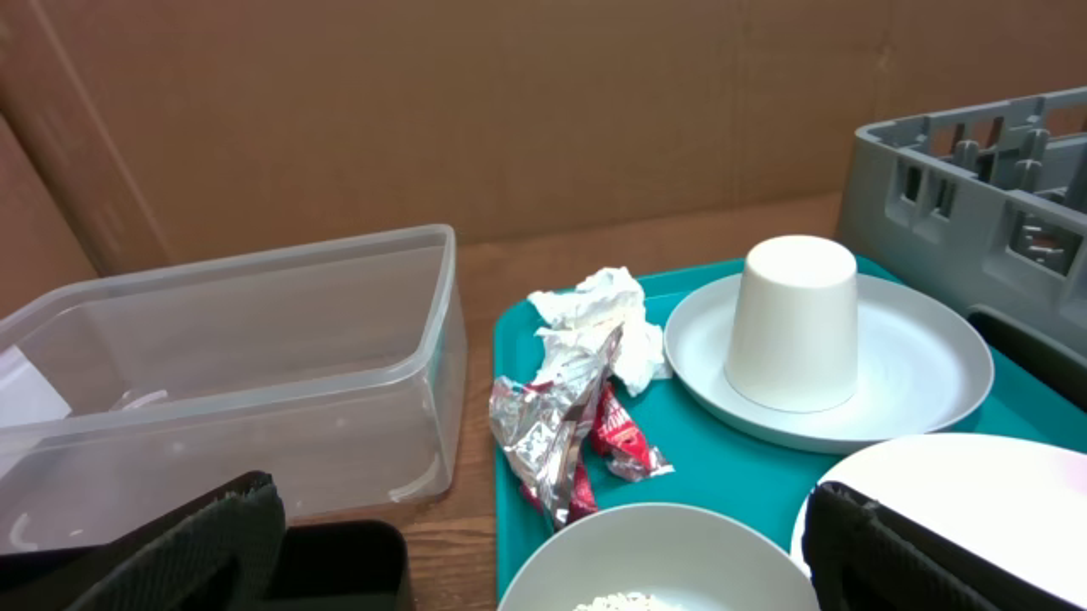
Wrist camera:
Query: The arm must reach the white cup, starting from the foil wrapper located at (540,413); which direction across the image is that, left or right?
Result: right
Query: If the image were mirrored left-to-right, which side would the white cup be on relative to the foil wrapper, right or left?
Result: left
